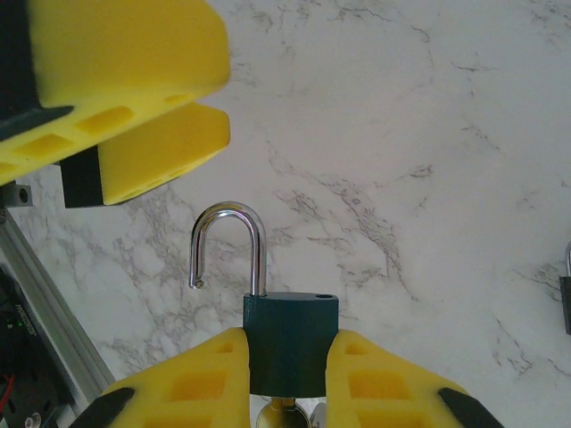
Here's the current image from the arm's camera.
<question>Between pixel column 266, row 28 and the key near column 285, row 415, which is at greater depth?</question>
<answer>pixel column 266, row 28</answer>
<question>distance from camera to the silver shackle near column 227, row 245? Roughly is fine. Don't use digits.</question>
<answer>two hundred seventy millimetres</answer>
<question>depth of pixel column 469, row 202
Roughly is fine. Don't use digits.</question>
<answer>two hundred four millimetres</answer>
<question>Check if pixel column 35, row 311 is closer to camera than the dark blue padlock near column 291, row 321. Yes or no?</question>
<answer>no</answer>
<question>Please report the distance between the lens and pixel column 495, row 375. Roughly is fine. Don't use digits.</question>
<answer>one hundred eighty-four millimetres</answer>
<question>How far does pixel column 202, row 57 lie from the point of view of this shot? Roughly is fine. Don't use digits.</question>
<answer>sixty-five millimetres</answer>
<question>If I drew a straight line from the silver shackle near column 227, row 245 to pixel column 495, row 375, how long would it be? Roughly is fine. Don't use digits.</question>
<answer>one hundred eighty-eight millimetres</answer>
